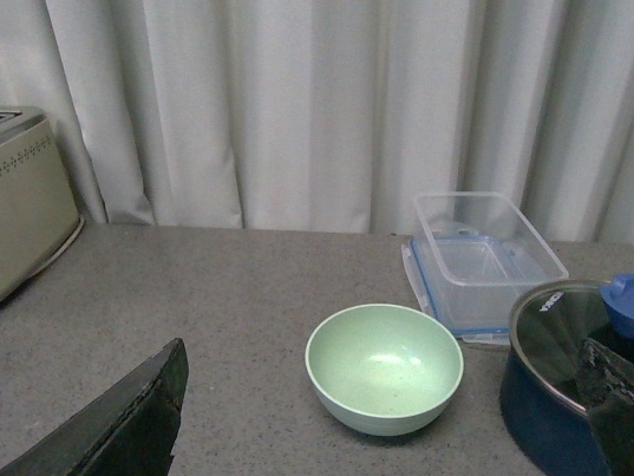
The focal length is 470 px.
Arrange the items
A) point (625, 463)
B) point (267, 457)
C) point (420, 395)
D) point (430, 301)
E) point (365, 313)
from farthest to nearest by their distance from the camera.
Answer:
point (430, 301)
point (365, 313)
point (420, 395)
point (267, 457)
point (625, 463)

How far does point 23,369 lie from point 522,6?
2.237 ft

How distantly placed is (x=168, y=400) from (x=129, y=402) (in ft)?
0.040

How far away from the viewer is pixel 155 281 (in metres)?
0.610

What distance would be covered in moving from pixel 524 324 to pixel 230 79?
46.4 cm

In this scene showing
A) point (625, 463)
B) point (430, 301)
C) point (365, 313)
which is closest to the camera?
point (625, 463)

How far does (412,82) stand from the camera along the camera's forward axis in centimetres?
59.3

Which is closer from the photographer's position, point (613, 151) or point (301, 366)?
point (301, 366)

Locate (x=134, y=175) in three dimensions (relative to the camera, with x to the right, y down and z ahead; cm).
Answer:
(-26.3, -9.0, 68.5)

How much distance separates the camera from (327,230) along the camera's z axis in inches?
27.91

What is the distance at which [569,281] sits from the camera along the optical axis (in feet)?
1.362

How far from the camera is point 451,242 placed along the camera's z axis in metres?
0.660

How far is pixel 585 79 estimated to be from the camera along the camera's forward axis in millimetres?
583

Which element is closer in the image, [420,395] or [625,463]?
[625,463]

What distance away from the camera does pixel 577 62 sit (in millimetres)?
584

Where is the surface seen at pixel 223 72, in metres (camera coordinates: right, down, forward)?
(-0.120, -0.212, 0.610)

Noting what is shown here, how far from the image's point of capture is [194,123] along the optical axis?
2.072 ft

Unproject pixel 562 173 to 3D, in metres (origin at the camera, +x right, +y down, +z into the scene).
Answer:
(0.344, -0.091, 0.645)

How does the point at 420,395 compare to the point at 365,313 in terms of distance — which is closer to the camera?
the point at 420,395

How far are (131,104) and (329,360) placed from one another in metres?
0.456

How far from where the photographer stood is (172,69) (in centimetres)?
59.4

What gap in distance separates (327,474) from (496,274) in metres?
0.347

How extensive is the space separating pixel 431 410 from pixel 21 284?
545 millimetres
